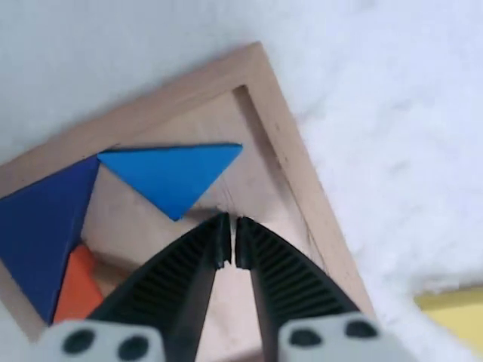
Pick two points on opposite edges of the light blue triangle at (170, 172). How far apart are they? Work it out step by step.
Real size ≈ 2.8 cm
Endpoints: (169, 146), (174, 220)
Apparent size = √((174 - 169)² + (220 - 146)²) = 74 px
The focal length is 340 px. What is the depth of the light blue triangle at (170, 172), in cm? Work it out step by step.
Distance = focal length · real size / apparent size = 340 · 2.8 / 74 = 12.9 cm
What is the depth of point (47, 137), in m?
0.13
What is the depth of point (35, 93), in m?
0.12
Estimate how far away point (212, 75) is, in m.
0.12
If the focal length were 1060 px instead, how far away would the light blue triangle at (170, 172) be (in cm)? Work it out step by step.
Distance = focal length · real size / apparent size = 1060 · 2.8 / 74 = 40.1 cm
